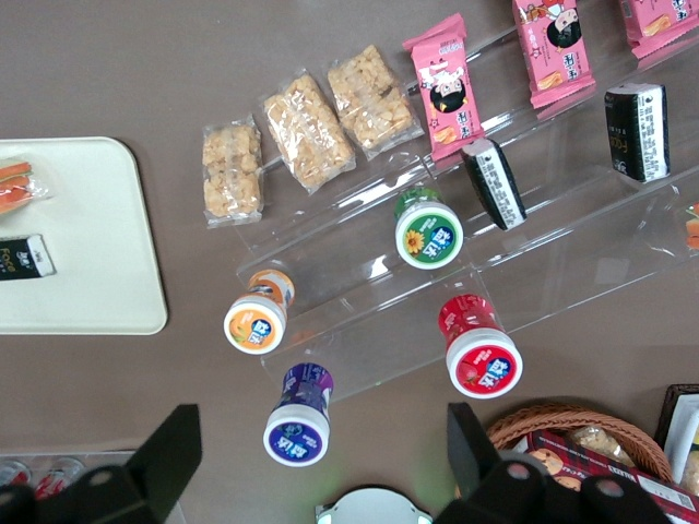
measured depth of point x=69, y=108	48.8 cm
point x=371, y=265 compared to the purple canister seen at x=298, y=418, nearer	The purple canister seen at x=298, y=418
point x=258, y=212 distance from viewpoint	46.4 cm
